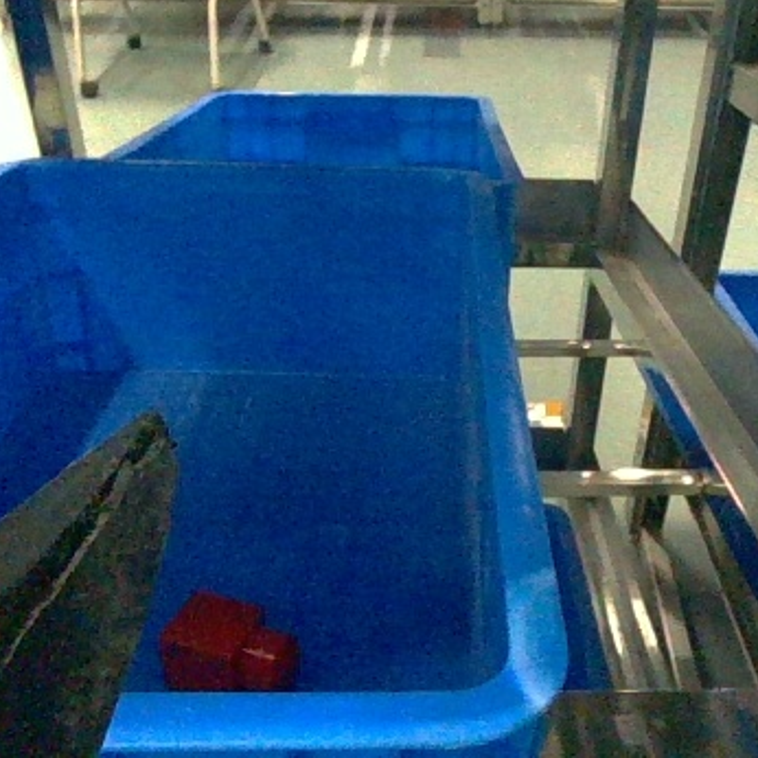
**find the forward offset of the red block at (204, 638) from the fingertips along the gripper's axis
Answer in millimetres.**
About 171 mm.

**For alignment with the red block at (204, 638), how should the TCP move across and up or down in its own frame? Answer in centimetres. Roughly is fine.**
Left by 12 cm, then down by 27 cm.

